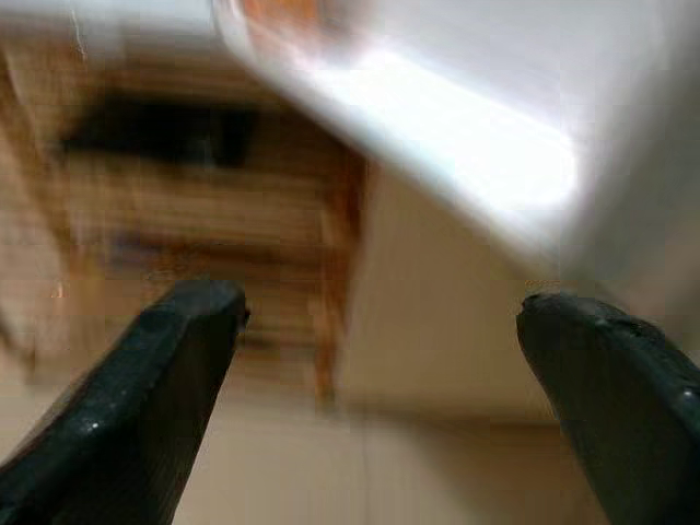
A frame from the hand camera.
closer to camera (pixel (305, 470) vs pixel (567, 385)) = pixel (567, 385)
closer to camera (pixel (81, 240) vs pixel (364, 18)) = pixel (364, 18)
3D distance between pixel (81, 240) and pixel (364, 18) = 73.9cm
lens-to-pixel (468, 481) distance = 86.2cm
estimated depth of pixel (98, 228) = 80.1cm
